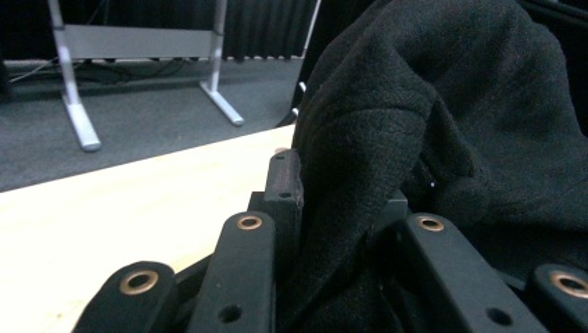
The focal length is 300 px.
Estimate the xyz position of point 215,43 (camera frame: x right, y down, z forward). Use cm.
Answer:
(-43.1, -67.6, 164.7)

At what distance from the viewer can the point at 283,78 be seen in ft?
7.641

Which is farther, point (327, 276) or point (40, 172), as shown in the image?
point (40, 172)

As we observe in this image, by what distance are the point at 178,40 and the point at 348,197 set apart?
173.9 cm

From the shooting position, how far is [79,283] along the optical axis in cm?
32.9

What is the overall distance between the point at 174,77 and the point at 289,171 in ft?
6.822

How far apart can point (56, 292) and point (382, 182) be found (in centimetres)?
38.8

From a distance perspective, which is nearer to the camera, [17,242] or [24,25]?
[17,242]

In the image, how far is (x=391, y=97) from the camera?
0.257 feet

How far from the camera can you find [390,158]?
0.076 meters

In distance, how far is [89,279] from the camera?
1.100ft

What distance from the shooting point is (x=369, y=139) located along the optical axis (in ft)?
0.251

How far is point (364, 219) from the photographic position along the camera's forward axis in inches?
2.96

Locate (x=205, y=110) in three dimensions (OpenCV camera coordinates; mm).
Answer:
(-506, -324, 1726)

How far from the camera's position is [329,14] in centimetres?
132.9

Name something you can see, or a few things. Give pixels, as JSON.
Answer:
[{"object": "dark fabric", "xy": [429, 139]}]

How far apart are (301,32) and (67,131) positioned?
73.37 inches

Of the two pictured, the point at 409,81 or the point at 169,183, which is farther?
the point at 169,183
